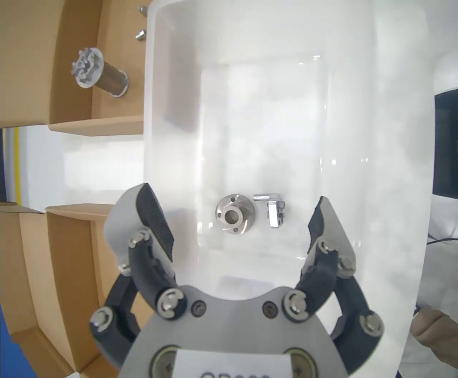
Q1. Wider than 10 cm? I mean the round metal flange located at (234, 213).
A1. Nope.

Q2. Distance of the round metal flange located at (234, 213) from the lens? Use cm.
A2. It's about 21.9 cm away.

